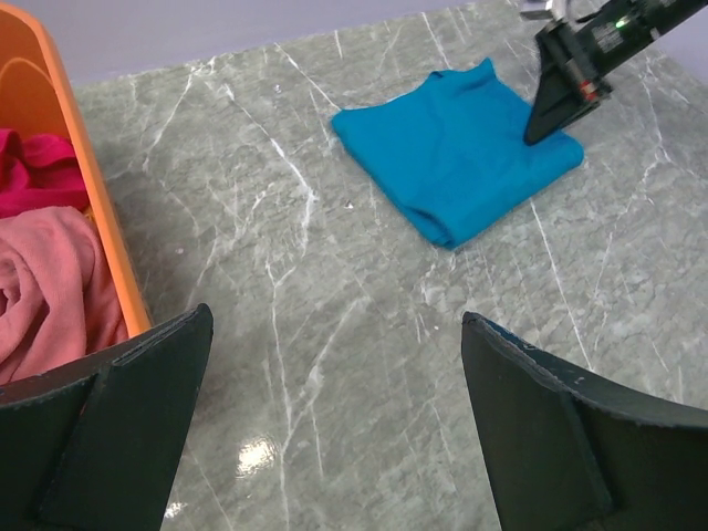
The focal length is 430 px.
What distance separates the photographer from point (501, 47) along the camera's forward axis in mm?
640

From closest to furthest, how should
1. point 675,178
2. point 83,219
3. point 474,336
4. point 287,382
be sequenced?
point 474,336
point 83,219
point 287,382
point 675,178

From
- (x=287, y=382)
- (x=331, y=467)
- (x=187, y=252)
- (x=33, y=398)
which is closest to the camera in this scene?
(x=33, y=398)

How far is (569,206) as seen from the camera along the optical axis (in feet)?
1.631

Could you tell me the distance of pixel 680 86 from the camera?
636 millimetres

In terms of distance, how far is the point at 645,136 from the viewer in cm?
57.2

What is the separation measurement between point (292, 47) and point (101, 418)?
60.4 centimetres

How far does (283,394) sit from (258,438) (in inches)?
1.56

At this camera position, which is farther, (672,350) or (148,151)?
(148,151)

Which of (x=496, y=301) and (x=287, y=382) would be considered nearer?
(x=287, y=382)

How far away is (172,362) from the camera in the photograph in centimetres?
11.7

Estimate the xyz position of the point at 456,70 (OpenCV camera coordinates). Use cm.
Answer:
(14.5, -27.6, 60.0)

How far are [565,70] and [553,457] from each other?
1.619 ft

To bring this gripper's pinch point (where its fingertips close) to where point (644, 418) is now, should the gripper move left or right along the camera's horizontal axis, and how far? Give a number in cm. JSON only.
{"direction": "right", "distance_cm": 4.7}

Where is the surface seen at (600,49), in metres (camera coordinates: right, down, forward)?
(0.256, -0.227, 0.443)

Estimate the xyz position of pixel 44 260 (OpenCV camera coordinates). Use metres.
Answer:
(-0.148, -0.004, 0.206)

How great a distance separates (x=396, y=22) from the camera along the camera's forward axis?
64.0 cm

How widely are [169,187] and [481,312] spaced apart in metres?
0.344

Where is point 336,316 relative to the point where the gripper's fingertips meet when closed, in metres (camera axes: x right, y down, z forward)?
(-0.009, 0.027, 0.252)

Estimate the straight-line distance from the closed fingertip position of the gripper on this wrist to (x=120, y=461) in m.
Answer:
0.076

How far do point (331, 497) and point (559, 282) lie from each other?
0.993 feet

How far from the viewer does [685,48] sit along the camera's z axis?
679 millimetres

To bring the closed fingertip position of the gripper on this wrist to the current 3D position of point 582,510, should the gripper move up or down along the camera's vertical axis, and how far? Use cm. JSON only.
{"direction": "down", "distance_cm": 2.3}

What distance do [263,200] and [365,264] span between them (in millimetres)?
129

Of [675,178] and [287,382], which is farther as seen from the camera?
[675,178]

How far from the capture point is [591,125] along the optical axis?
57.2 cm

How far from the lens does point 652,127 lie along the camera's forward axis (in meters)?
0.583
